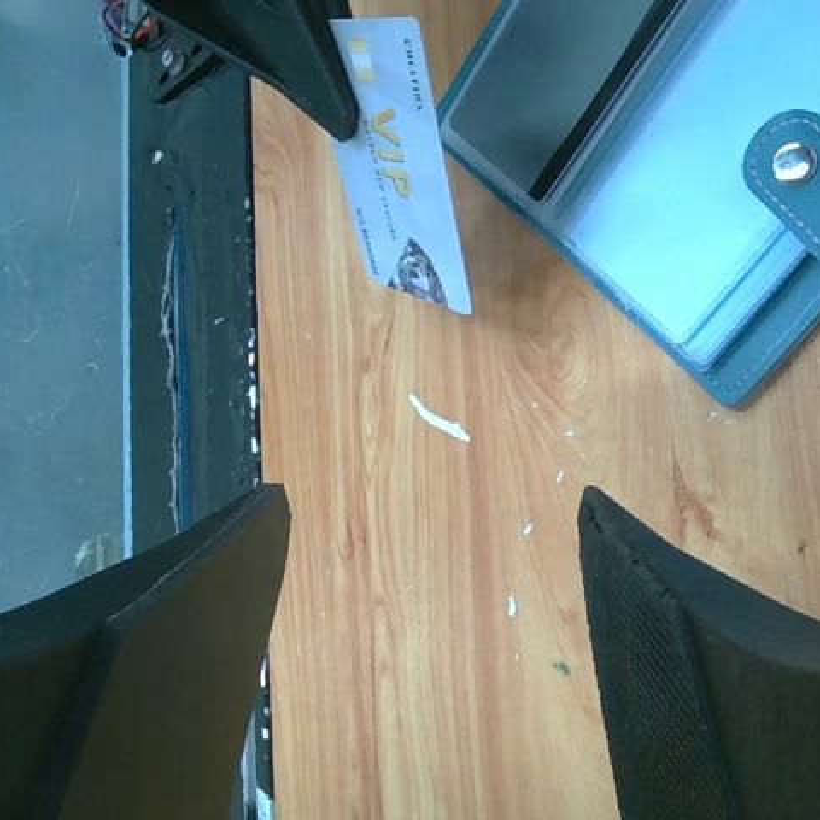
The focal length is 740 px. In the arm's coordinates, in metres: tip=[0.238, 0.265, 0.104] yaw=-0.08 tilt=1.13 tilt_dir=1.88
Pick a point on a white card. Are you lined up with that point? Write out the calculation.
White card: pixel (404, 164)
Spot straight below the gripper: (624, 501)
Error right in the image: about -0.040 m
Error up in the image: about 0.096 m
Image right, in the arm's axes = (cos(yaw), sin(yaw)) = (cos(-0.08), sin(-0.08)) = (0.997, -0.080)
Image up, in the arm's axes = (-sin(yaw), cos(yaw)) = (0.080, 0.997)
Move = error right * image right + error up * image up = -0.040 * (0.997, -0.080) + 0.096 * (0.080, 0.997) = (-0.032, 0.099) m
Target = tip + move = (0.238, 0.265) + (-0.032, 0.099) = (0.206, 0.364) m
Length of the move = sqrt((-0.032)^2 + 0.099^2) = 0.104 m
Lined up (within 0.02 m)? 0.104 >= 0.02, so no
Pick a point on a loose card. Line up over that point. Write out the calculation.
Loose card: pixel (404, 222)
Spot straight below the gripper: (624, 501)
Error right in the image: about -0.051 m
Error up in the image: about 0.085 m
Image right, in the arm's axes = (cos(yaw), sin(yaw)) = (cos(-0.08), sin(-0.08)) = (0.997, -0.080)
Image up, in the arm's axes = (-sin(yaw), cos(yaw)) = (0.080, 0.997)
Move = error right * image right + error up * image up = -0.051 * (0.997, -0.080) + 0.085 * (0.080, 0.997) = (-0.044, 0.089) m
Target = tip + move = (0.238, 0.265) + (-0.044, 0.089) = (0.194, 0.354) m
Length of the move = sqrt((-0.044)^2 + 0.089^2) = 0.099 m
Lined up to begin with (within 0.02 m)? 0.099 >= 0.02, so no
